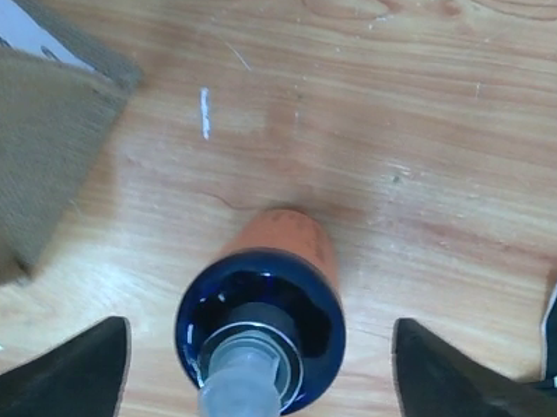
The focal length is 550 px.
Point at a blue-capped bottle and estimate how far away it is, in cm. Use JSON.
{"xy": [261, 326], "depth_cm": 14.6}
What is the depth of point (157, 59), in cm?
28.5
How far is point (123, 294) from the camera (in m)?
0.312
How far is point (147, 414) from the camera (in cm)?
32.7
